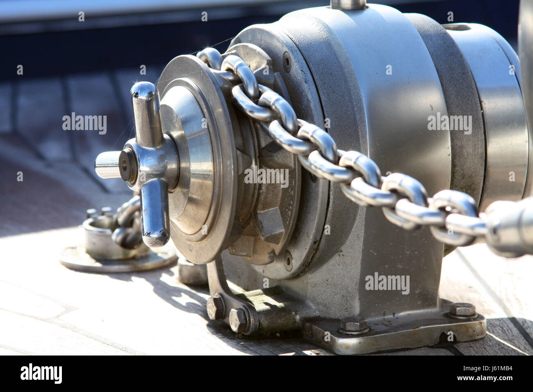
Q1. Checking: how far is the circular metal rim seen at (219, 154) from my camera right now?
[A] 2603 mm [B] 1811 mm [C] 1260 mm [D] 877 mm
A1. D

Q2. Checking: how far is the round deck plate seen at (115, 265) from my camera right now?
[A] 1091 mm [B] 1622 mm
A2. A

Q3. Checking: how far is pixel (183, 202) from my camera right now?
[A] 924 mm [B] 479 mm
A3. A

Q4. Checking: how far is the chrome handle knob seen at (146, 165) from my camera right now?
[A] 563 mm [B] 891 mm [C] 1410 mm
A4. B

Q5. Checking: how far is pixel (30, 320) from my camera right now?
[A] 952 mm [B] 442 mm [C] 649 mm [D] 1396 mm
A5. A

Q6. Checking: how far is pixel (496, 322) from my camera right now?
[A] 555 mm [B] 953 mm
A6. B

